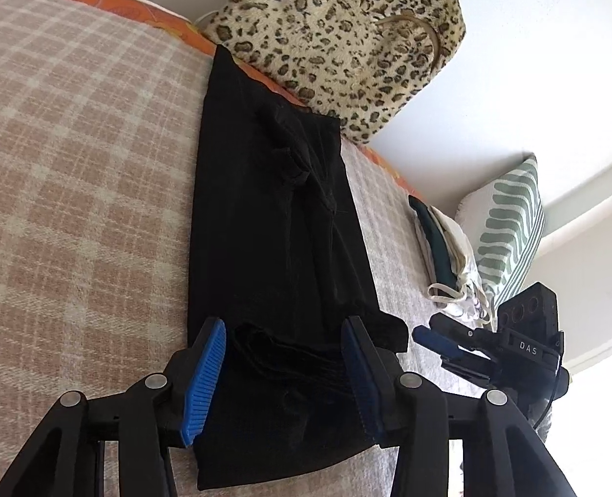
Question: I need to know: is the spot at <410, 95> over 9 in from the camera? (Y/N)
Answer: Y

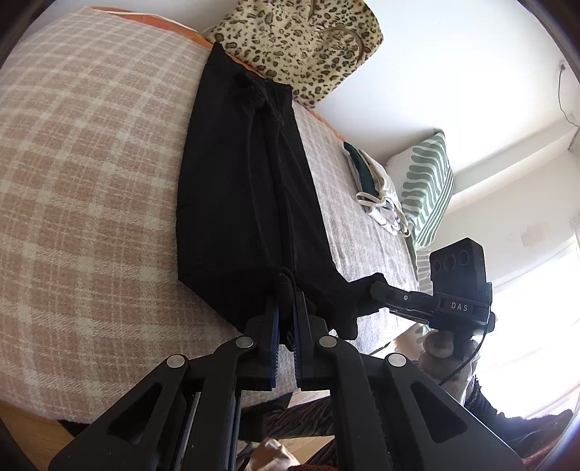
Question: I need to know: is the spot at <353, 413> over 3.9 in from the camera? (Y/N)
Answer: N

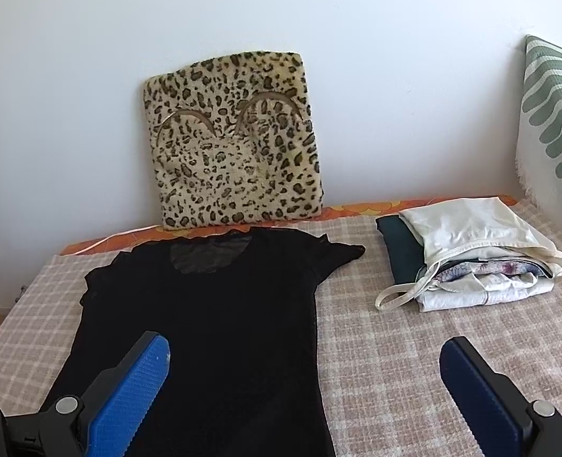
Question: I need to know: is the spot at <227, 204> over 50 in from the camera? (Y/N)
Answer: N

